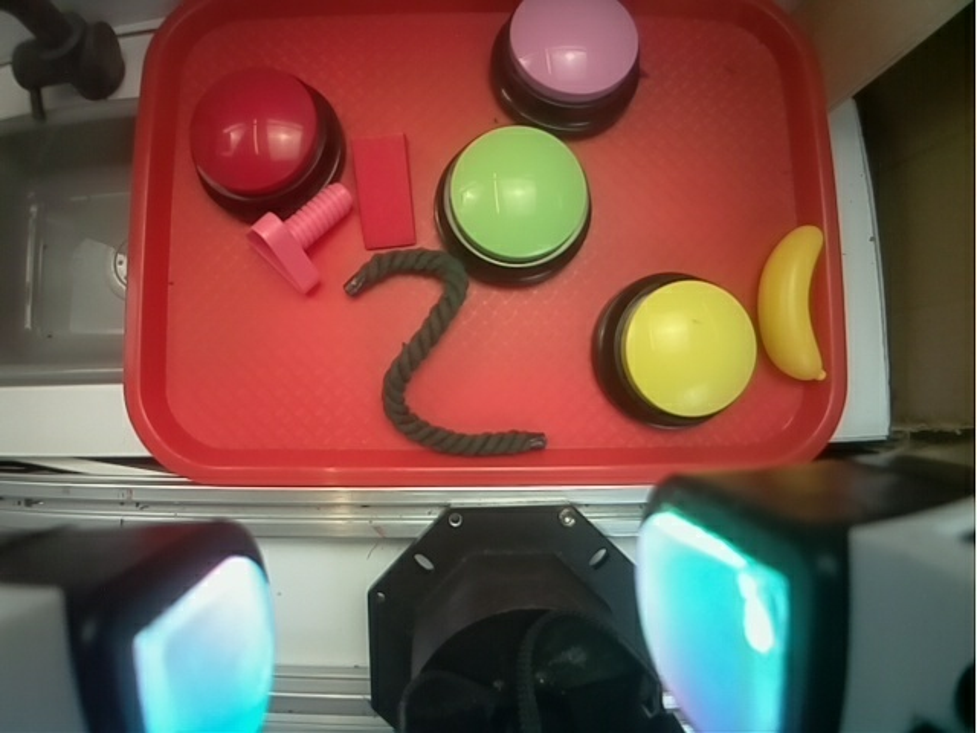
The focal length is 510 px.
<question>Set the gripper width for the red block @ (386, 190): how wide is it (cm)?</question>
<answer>3 centimeters.</answer>
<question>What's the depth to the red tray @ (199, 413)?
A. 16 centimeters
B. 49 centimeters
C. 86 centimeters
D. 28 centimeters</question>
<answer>D. 28 centimeters</answer>
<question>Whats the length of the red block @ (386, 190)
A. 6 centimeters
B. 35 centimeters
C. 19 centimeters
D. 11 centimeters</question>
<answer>A. 6 centimeters</answer>
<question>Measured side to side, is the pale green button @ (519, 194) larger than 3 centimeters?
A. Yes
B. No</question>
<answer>A. Yes</answer>
